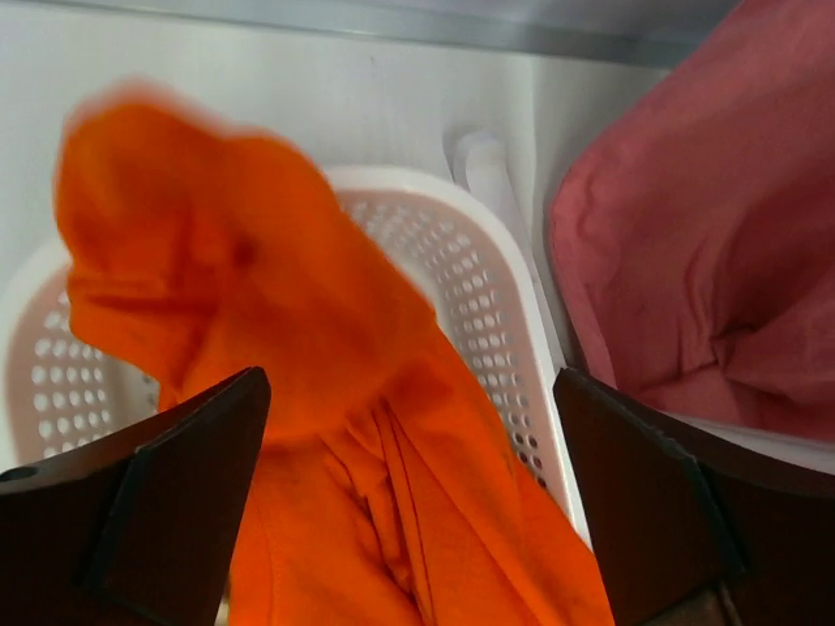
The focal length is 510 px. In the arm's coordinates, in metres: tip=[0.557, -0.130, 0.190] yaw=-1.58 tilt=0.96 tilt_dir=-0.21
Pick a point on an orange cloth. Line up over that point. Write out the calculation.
Orange cloth: at (395, 511)
Where the gripper would land: (368, 373)
Error right in the image ≈ 0.017 m
Error up in the image ≈ -0.063 m
Image right, in the arm's axes = (cos(yaw), sin(yaw)) = (cos(-1.58), sin(-1.58)) = (-0.009, -1.000)
Image up, in the arm's axes = (-sin(yaw), cos(yaw)) = (1.000, -0.009)
Move = error right · image right + error up · image up = 0.017 · (-0.009, -1.000) + (-0.063) · (1.000, -0.009) = (-0.063, -0.016) m
Target = tip + move = (0.557, -0.130) + (-0.063, -0.016) = (0.494, -0.146) m
Distance to move = √((-0.063)² + (-0.016)²) = 0.065 m
Lined up before moving (within 0.02 m)? 0.065 ≥ 0.02, so no
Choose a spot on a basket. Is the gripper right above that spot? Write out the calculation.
Basket: at (68, 394)
Where the gripper would land: (368, 373)
Error right in the image ≈ -0.131 m
Error up in the image ≈ -0.013 m
Image right, in the arm's axes = (cos(yaw), sin(yaw)) = (cos(-1.58), sin(-1.58)) = (-0.009, -1.000)
Image up, in the arm's axes = (-sin(yaw), cos(yaw)) = (1.000, -0.009)
Move = error right · image right + error up · image up = -0.131 · (-0.009, -1.000) + (-0.013) · (1.000, -0.009) = (-0.012, 0.131) m
Target = tip + move = (0.557, -0.130) + (-0.012, 0.131) = (0.545, 0.001) m
Distance to move = √((-0.012)² + 0.131²) = 0.132 m
Lined up (within 0.02 m)? 0.132 ≥ 0.02, so no
